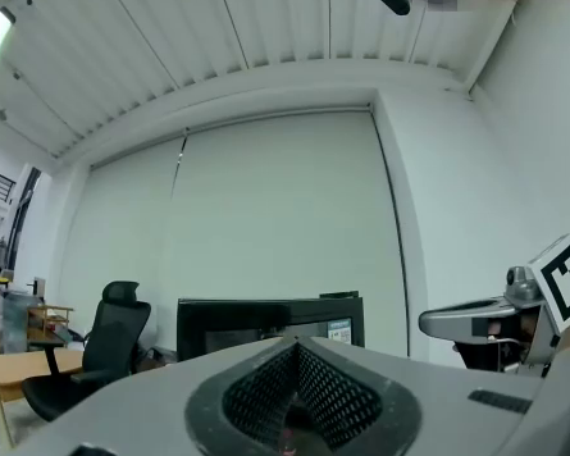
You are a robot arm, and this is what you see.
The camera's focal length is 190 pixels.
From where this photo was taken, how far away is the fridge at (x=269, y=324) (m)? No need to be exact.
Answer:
About 0.30 m
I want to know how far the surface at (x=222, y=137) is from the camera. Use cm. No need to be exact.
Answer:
About 165 cm
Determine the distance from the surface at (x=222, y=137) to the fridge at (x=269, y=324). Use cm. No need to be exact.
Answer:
About 176 cm
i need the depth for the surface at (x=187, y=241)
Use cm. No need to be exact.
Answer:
About 138 cm
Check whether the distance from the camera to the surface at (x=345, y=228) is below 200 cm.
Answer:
Yes
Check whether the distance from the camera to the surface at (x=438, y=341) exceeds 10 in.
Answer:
Yes
